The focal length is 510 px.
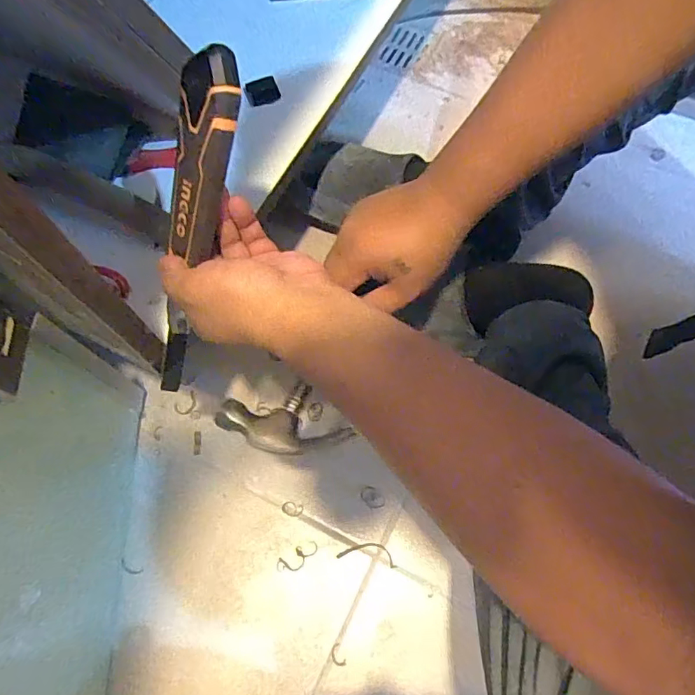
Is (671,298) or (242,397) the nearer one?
(242,397)

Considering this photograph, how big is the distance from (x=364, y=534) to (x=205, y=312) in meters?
0.31

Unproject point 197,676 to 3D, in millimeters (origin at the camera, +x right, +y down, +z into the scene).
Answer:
(-140, 307, 474)

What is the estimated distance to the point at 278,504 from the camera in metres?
0.53

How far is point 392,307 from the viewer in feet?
1.28

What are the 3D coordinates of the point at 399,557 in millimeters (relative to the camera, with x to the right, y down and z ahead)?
(52, 211, 510)

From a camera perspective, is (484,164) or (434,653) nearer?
(484,164)

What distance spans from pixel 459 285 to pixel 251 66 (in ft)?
1.00

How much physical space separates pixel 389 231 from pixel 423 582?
34.7cm

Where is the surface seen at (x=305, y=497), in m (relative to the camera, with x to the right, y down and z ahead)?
(-0.044, 0.155, 0.526)

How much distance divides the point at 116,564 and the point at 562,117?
0.55 metres

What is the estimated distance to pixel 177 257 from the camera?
0.35 meters

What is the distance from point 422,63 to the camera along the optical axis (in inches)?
29.71

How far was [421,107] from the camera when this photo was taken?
0.72 m

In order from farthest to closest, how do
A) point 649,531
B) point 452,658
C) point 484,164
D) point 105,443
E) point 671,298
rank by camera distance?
point 671,298 > point 105,443 > point 452,658 > point 484,164 > point 649,531

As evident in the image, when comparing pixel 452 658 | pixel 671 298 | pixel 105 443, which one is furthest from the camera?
pixel 671 298

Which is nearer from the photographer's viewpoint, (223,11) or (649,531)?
(649,531)

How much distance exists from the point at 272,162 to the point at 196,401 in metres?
0.27

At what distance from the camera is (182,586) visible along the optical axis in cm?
49.7

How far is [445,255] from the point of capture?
14.83 inches

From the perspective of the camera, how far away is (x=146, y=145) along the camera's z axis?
0.48 m

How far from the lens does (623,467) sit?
0.23 meters

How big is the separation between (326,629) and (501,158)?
1.447 ft
